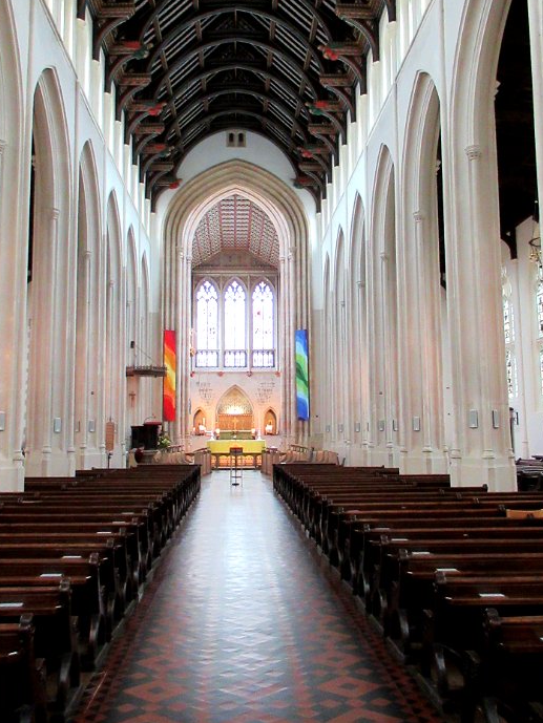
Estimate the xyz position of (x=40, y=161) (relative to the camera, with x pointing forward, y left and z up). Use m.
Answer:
(14.93, 4.29, 3.72)

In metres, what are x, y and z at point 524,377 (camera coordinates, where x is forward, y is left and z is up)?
(25.56, -7.86, -0.48)

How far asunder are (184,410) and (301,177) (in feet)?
33.6

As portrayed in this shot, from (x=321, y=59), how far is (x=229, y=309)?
2519cm

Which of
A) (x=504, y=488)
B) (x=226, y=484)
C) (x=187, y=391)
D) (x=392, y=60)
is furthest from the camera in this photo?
(x=187, y=391)

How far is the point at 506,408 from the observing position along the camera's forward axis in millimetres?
12057

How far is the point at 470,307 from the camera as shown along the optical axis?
12.3 metres

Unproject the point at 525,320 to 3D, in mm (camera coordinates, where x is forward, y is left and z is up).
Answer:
(25787, -7999, 1299)

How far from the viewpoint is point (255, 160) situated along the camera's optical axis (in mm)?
31678

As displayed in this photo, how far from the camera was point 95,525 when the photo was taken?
7144mm

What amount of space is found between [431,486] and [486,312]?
8.90 ft

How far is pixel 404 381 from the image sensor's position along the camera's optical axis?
16570 millimetres

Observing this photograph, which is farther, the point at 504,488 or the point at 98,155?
the point at 98,155

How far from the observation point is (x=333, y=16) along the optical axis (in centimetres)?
2131

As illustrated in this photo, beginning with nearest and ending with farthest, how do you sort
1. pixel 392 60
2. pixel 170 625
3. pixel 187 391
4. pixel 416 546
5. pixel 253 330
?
pixel 416 546, pixel 170 625, pixel 392 60, pixel 187 391, pixel 253 330

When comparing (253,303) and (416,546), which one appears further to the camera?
(253,303)

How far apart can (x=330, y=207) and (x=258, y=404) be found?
65.3ft

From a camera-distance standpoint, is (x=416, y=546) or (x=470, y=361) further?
(x=470, y=361)

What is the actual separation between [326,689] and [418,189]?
12277 millimetres

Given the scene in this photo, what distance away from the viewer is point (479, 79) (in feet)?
39.5

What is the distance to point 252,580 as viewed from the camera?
29.2ft

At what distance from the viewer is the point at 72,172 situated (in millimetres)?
15756

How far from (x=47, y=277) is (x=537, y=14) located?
9453mm
